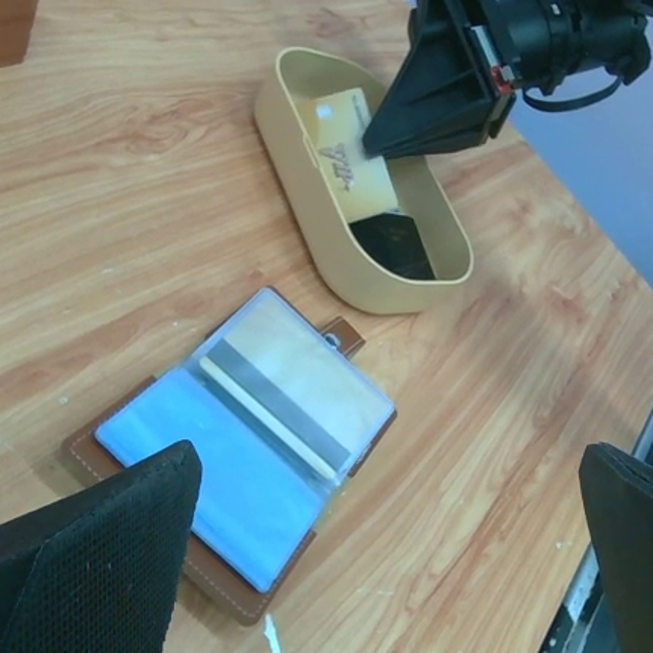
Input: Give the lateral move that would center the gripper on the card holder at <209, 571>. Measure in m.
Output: About 0.072 meters to the left, I think.
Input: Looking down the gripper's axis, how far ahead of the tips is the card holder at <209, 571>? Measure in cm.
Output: Approx. 2.2 centimeters.
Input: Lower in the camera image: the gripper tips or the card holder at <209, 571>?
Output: In the camera image, the card holder at <209, 571> appears lower than the gripper tips.
